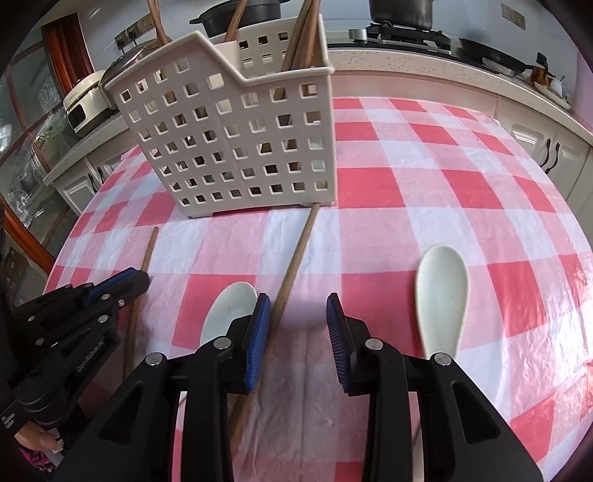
By my estimate, pixel (205, 136) is 13.3 centimeters from the camera.
By my estimate, pixel (152, 212) is 22.7 centimeters from the camera.
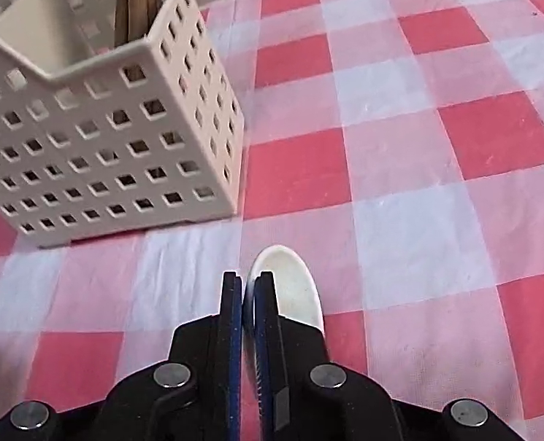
By my estimate, pixel (304, 20) is 35.2 centimeters from the camera.
By my estimate, pixel (386, 330) is 17.4 centimeters from the camera.
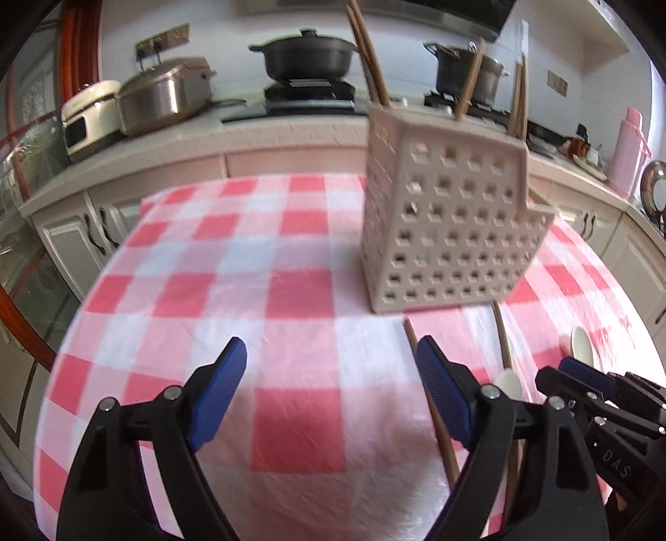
By my estimate, pixel (258, 358) is 17.3 centimeters from the camera.
By my estimate, pixel (145, 396) is 13.9 centimeters from the camera.
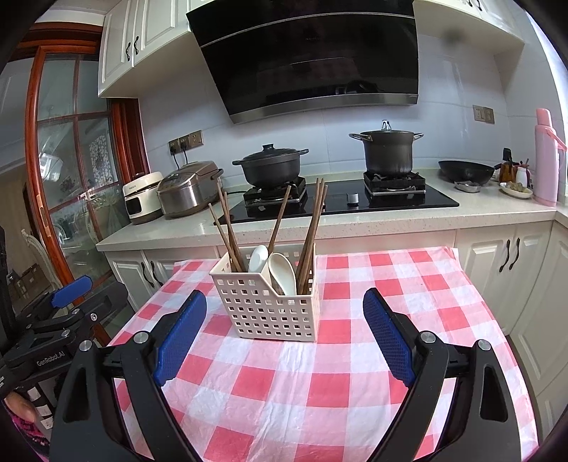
By my estimate, pixel (344, 86) is 77.3 centimeters from the camera.
By my estimate, pixel (232, 243) is 37.0 centimeters from the camera.
